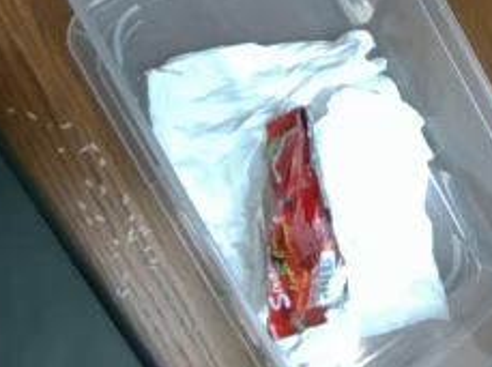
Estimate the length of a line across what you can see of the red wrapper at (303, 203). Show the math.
True size ≈ 13.0 cm
Opposite edges: (301, 108), (307, 327)
Size in the image = √((307 − 301)² + (327 − 108)²) = 219 px
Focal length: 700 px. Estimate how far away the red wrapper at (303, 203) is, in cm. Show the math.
Distance from the camera = focal length × true size / size in the image = 700 × 13.0 / 219 = 41.6 cm
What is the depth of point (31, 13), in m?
0.43
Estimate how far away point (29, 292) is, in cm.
41.1
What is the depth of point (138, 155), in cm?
44.2
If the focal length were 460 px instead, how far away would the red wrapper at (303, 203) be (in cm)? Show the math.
Distance from the camera = focal length × true size / size in the image = 460 × 13.0 / 219 = 27.3 cm
